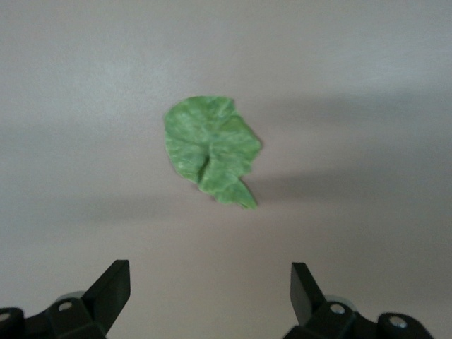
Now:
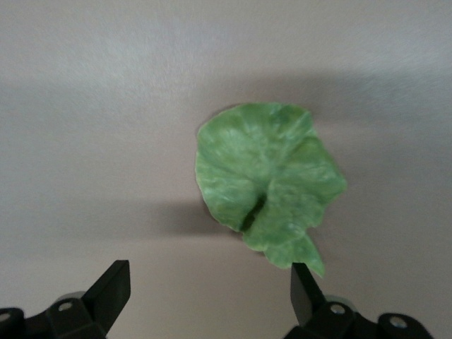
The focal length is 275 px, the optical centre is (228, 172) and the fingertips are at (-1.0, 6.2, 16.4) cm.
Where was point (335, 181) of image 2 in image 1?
[251, 142]
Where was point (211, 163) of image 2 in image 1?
[173, 137]
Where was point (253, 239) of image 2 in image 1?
[205, 185]
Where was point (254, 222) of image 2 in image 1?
[204, 174]
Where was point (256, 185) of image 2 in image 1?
[202, 149]
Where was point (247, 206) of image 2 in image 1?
[199, 164]
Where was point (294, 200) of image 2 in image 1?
[227, 156]
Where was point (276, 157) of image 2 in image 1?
[212, 129]
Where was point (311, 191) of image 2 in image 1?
[237, 150]
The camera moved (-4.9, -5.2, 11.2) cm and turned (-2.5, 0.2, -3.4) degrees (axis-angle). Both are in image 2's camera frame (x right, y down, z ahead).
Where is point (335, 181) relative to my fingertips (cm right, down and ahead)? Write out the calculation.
In image 1: (251, 142)
Lens distortion: small
With the camera's turn undone = (251, 142) rotated by (2.5, -0.2, 3.4) degrees = (252, 131)
Parallax in x = 252 − 335 = -83 px
Pixels from centre = 252 − 228 = 24 px
Depth = (focal length × move right − pixels from centre × move ahead) / parallax = (275 × (-4.9) − 24 × 11.2) / (-83) = (-1347.5 − 268.8) / (-83) = -1616.3 / (-83) = 19.5 cm
Right of the camera = (x − centre x) × depth / focal length = (335 − 228) × 19.5 / 275 = 7.6 cm
Down from the camera = (y − centre y) × depth / focal length = (181 − 172) × 19.5 / 275 = 0.6 cm
From the fingertips = (right, down, depth) − fingertips = (7.6, 0.6, 19.5) − (-1.0, 6.2, 16.4) = (8.6, -5.6, 3.1) cm
Would closing now pinch that exact spot? no
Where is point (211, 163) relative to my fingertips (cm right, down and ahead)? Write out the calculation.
In image 1: (173, 137)
Lens distortion: small
With the camera's turn undone = (173, 137) rotated by (2.5, -0.2, 3.4) degrees = (174, 121)
Parallax in y = 121 − 163 = -42 px
Pixels from centre = 121 − 172 = -51 px
Depth = (focal length × move down − pixels from centre × move ahead) / parallax = (275 × (-5.2) − (-51) × 11.2) / (-42) = (-1430 − (-571.2)) / (-42) = -858.8 / (-42) = 20.4 cm
Right of the camera = (x − centre x) × depth / focal length = (211 − 228) × 20.4 / 275 = -1.3 cm
Down from the camera = (y − centre y) × depth / focal length = (163 − 172) × 20.4 / 275 = -0.7 cm
From the fingertips = (right, down, depth) − fingertips = (-1.3, -0.7, 20.4) − (-1.0, 6.2, 16.4) = (-0.3, -6.9, 4.0) cm
Would closing now pinch that exact spot? no
